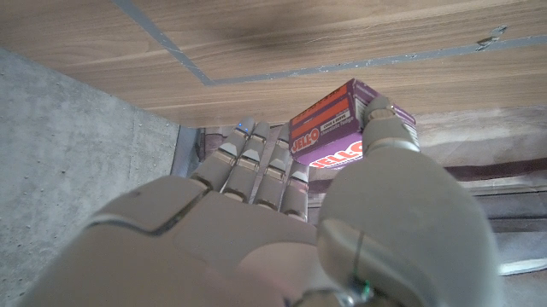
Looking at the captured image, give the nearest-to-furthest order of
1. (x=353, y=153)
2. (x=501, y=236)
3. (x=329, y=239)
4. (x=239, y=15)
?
(x=329, y=239) → (x=353, y=153) → (x=239, y=15) → (x=501, y=236)

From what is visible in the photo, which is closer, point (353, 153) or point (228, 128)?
point (353, 153)

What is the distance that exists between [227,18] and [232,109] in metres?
0.269

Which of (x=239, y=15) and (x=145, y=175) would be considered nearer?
(x=239, y=15)

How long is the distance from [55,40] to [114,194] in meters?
0.276

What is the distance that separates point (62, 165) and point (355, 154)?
0.463m

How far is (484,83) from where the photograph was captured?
36.0cm

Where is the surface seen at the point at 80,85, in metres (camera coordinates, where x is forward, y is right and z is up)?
(0.351, -0.363, 0.127)

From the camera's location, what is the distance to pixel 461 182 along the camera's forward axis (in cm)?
46.1

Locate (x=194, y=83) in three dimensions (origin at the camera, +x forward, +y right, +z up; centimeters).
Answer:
(34.9, -15.2, 13.1)

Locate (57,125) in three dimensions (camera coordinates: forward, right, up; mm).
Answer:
(318, -368, 53)

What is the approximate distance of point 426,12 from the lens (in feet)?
0.685

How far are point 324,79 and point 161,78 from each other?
0.289 m

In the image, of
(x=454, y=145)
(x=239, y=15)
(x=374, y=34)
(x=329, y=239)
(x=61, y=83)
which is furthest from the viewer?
(x=454, y=145)

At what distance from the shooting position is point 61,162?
0.323m

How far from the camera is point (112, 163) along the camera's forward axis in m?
0.406

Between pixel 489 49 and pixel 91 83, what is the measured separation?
642 mm

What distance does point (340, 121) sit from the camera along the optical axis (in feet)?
0.377

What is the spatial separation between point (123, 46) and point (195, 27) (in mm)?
113

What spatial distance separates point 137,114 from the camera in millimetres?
463

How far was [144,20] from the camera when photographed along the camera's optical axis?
0.708 ft

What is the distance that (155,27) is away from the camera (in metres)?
0.227
